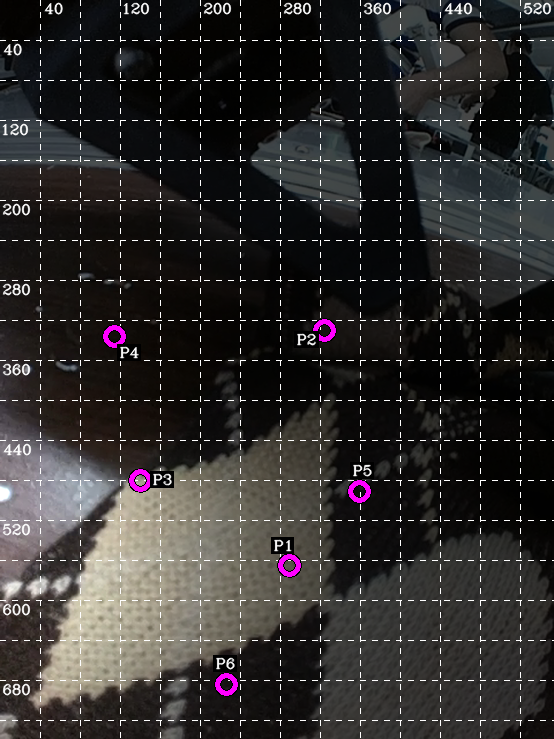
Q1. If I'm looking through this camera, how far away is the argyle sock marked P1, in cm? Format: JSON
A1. {"answer_cm": 4.6}

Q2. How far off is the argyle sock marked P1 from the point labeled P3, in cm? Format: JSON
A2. {"answer_cm": 2.4}

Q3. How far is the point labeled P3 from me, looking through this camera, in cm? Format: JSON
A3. {"answer_cm": 5.2}

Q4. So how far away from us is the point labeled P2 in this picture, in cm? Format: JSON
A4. {"answer_cm": 7.6}

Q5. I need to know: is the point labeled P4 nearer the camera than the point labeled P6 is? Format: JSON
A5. {"answer": false}

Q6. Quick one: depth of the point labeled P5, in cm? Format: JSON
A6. {"answer_cm": 5.7}

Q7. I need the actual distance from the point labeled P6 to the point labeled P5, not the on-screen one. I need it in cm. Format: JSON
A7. {"answer_cm": 3.4}

